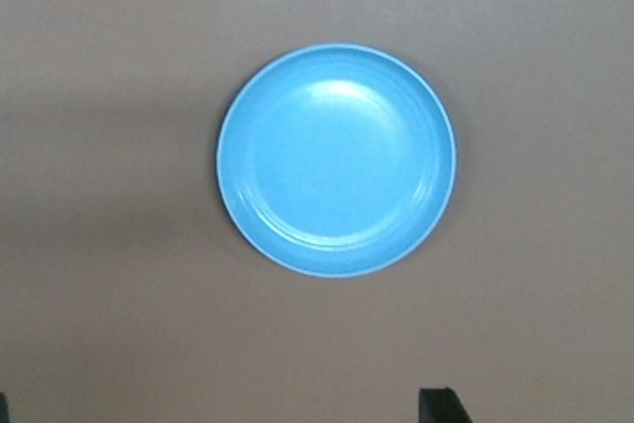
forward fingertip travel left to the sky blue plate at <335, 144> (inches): 17.0
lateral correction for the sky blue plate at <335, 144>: right
